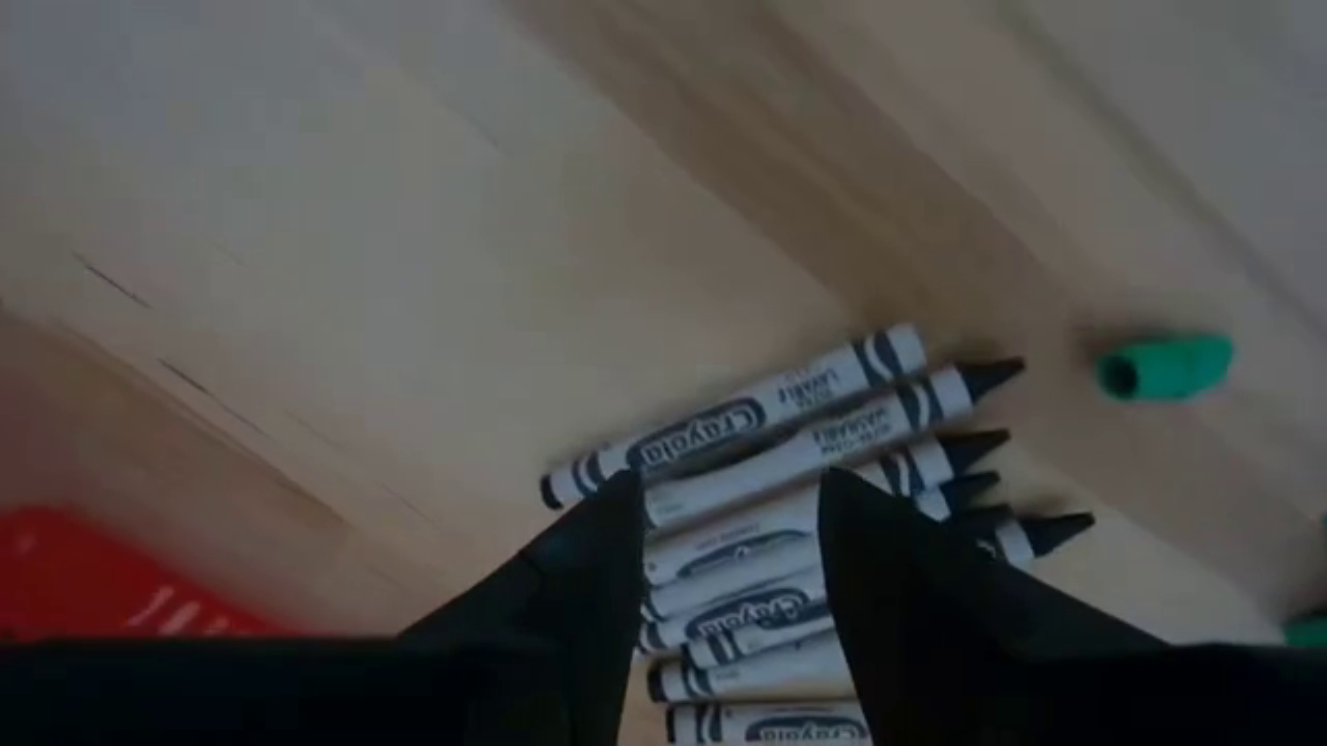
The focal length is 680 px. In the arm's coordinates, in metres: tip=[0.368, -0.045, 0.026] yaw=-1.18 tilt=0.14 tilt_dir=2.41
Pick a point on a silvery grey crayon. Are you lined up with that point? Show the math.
Silvery grey crayon: at (873, 361)
Going straight down, the gripper lands at: (742, 415)
Offset right in the picture ≈ 0.025 m
Offset up in the picture ≈ 0.013 m
Picture right, in the arm's axes = (cos(yaw), sin(yaw)) = (cos(-1.18), sin(-1.18)) = (0.381, -0.925)
Picture up, in the arm's axes = (-sin(yaw), cos(yaw)) = (0.925, 0.381)
Move = offset right * picture right + offset up * picture up = 0.025 * (0.381, -0.925) + 0.013 * (0.925, 0.381) = (0.022, -0.018) m
Target = tip + move = (0.368, -0.045) + (0.022, -0.018) = (0.390, -0.063) m
Length of the move = sqrt(0.022^2 + (-0.018)^2) = 0.028 m
Lined up (within 0.02 m)? 0.028 >= 0.02, so no
